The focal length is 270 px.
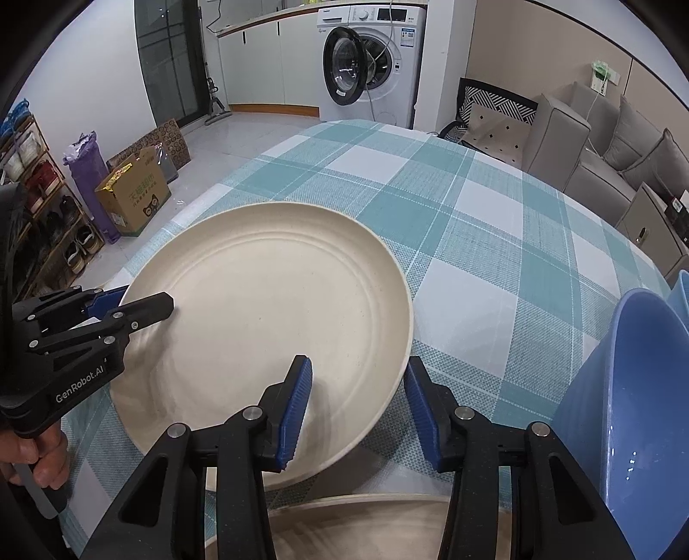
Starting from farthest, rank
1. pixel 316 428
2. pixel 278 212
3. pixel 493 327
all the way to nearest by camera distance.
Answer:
pixel 278 212 > pixel 493 327 > pixel 316 428

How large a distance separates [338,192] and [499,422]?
0.762ft

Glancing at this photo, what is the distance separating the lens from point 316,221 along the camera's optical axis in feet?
0.62

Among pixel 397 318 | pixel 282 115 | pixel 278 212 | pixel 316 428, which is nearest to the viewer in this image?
pixel 316 428

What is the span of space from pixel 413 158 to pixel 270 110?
2.06m

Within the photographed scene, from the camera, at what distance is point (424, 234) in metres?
0.21

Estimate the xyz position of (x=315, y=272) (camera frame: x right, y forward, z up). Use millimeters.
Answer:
(-28, 177, 18)

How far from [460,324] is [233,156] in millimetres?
1576

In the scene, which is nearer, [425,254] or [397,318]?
[397,318]

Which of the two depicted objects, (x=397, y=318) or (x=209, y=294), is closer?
(x=397, y=318)

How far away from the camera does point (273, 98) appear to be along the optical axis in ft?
5.05

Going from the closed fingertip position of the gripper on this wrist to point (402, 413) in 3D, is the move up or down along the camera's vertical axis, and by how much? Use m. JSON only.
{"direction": "down", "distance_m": 0.026}

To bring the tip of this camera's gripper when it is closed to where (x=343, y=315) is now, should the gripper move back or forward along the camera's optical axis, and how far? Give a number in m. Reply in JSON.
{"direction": "forward", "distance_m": 0.028}

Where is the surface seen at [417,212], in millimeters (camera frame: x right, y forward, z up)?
(55, 226, 78)

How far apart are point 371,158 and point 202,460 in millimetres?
320

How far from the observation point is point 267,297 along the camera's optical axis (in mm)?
168

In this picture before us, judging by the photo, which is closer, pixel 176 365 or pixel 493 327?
pixel 176 365

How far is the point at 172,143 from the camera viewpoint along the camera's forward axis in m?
1.06

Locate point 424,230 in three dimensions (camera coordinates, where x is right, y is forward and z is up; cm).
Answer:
(5.7, 21.2, 5.7)

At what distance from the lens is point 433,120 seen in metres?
1.14

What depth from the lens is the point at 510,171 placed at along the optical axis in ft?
0.97

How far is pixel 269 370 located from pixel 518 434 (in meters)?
0.13

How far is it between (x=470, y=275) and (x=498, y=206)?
118 millimetres

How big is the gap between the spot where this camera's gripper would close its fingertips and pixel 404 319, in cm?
3.5

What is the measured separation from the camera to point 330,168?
0.879ft

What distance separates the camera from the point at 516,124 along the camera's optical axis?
1.22 m

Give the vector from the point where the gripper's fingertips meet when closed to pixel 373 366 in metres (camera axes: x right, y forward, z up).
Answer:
(0.007, 0.003, 0.001)
